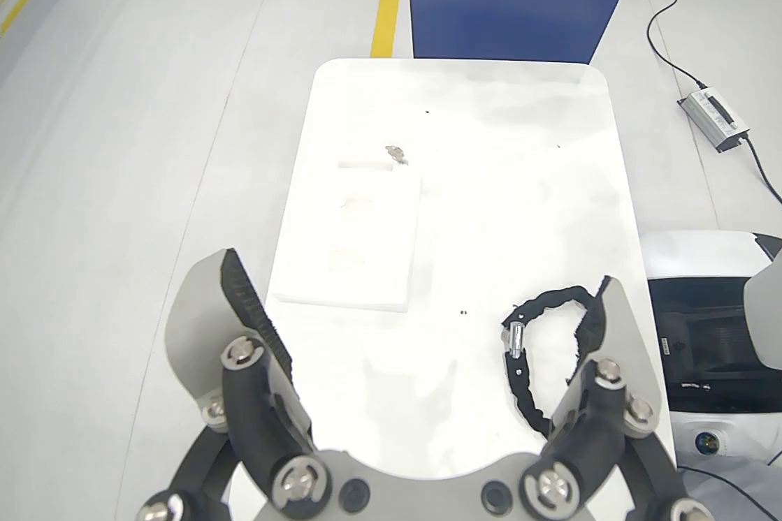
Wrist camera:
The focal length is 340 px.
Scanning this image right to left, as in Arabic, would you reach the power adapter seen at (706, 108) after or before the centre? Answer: Before
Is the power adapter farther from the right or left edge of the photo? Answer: Left
